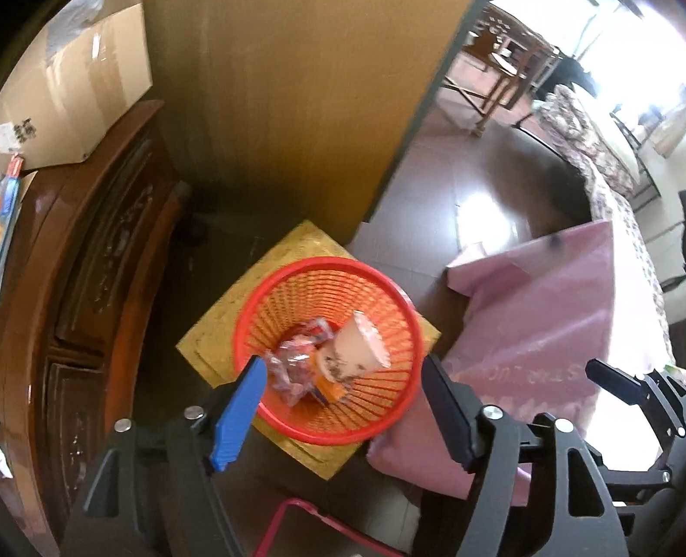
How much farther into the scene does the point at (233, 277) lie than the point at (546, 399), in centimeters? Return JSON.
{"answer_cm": 41.5}
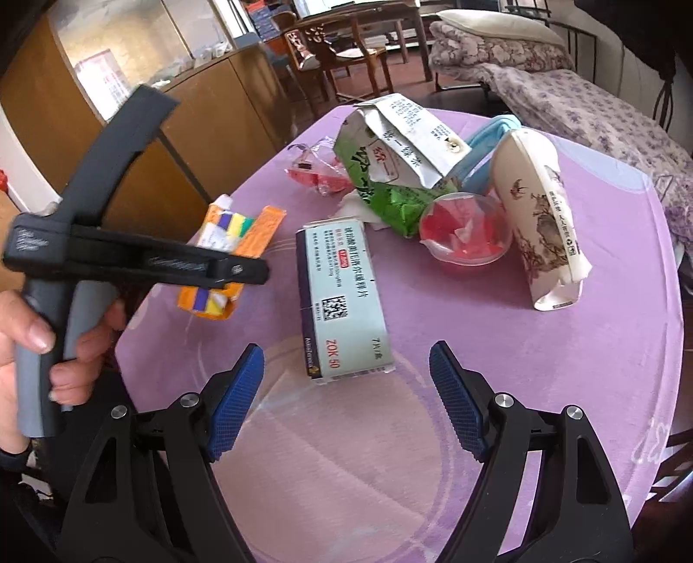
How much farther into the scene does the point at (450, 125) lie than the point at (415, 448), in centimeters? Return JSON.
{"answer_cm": 15.1}
